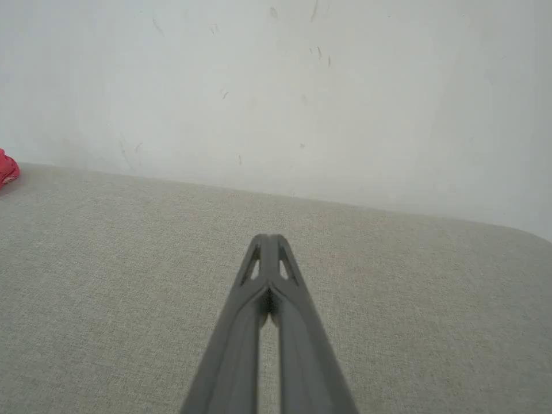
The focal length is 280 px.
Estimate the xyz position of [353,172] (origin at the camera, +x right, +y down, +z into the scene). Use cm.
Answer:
(15.6, -6.9, 57.9)

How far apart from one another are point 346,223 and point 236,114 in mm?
299

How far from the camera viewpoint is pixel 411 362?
0.793 feet

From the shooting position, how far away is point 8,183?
0.429m

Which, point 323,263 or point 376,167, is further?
point 376,167

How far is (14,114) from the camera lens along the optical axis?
61.1 cm

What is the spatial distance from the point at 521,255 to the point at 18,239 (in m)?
0.652

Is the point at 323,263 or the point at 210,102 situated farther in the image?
the point at 210,102

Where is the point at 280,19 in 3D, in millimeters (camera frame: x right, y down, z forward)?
(6, -298, 446)

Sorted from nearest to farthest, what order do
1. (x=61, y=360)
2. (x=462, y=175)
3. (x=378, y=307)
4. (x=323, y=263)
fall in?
(x=61, y=360) < (x=378, y=307) < (x=323, y=263) < (x=462, y=175)

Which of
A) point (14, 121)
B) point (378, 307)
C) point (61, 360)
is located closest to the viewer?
point (61, 360)

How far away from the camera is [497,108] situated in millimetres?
474

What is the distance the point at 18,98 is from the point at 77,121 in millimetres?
140

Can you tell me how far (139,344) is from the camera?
0.741 ft

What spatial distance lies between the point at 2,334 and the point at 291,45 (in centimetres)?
51.2

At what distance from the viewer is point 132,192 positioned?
1.423ft

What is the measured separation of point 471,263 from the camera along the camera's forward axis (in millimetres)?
367

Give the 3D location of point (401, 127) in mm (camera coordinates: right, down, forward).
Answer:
(226, -143, 515)

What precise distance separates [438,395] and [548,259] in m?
0.326

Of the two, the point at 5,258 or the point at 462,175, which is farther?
the point at 462,175

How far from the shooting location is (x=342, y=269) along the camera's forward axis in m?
0.324

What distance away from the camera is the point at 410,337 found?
26.1 cm

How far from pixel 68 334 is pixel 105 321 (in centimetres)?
2.9
